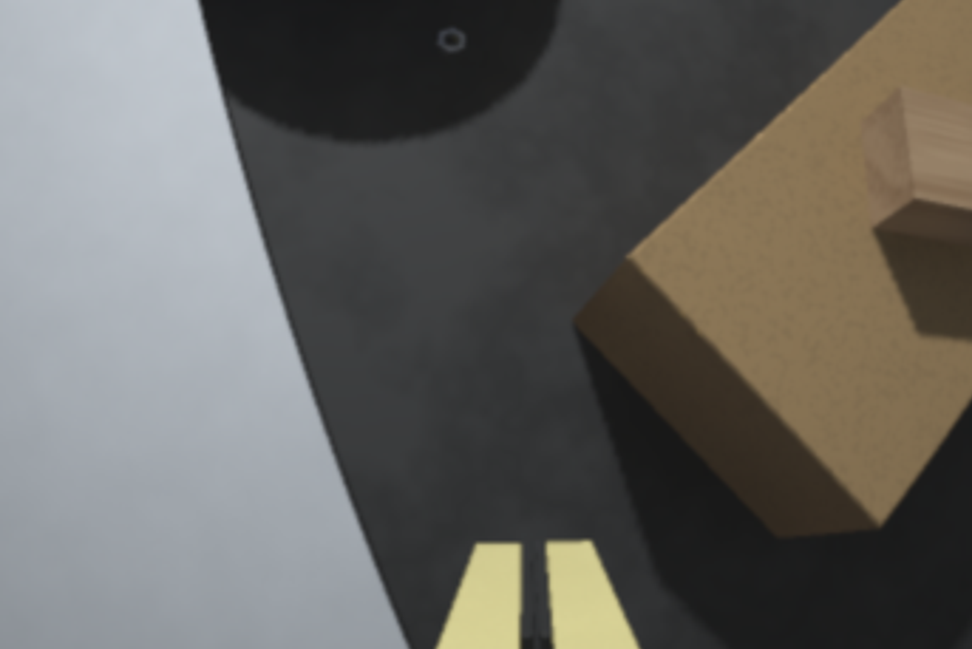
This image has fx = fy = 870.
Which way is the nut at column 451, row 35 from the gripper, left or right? left
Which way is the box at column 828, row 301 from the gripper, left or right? right
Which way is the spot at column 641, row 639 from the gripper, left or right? right
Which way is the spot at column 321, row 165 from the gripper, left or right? left
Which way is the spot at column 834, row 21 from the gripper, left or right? right
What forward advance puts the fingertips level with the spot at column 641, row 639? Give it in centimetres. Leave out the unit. 13.6
